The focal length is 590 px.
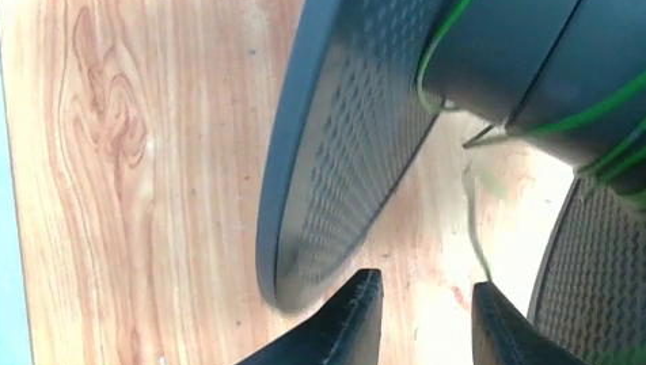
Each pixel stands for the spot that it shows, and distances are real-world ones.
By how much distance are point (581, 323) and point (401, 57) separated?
6.1 centimetres

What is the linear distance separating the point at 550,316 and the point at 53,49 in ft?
0.93

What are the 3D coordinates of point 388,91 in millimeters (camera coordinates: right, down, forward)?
(12, -16, 104)

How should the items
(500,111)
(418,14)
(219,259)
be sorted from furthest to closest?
(219,259) → (500,111) → (418,14)

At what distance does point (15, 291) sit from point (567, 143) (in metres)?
0.27

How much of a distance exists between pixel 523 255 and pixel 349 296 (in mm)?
182

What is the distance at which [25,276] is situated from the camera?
1.009ft

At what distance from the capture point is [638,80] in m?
0.10

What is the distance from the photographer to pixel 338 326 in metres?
0.11

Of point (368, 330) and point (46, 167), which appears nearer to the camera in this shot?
point (368, 330)

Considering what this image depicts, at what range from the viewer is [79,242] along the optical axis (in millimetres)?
307

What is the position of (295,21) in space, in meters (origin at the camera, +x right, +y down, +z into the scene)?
(-0.012, -0.081, 0.306)

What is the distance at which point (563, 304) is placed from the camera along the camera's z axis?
11.7 cm

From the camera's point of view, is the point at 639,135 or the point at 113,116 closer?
the point at 639,135

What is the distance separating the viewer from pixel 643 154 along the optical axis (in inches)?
4.07

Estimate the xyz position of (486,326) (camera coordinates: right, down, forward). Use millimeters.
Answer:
(31, 27, 106)

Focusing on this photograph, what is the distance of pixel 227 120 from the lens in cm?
30.5

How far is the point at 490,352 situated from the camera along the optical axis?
0.316 ft

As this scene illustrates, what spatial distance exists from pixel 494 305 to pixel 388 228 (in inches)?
6.86

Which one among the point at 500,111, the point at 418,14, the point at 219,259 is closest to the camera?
the point at 418,14

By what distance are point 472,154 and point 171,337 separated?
0.567 feet

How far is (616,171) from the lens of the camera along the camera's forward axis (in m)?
0.11

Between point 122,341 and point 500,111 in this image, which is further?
point 122,341
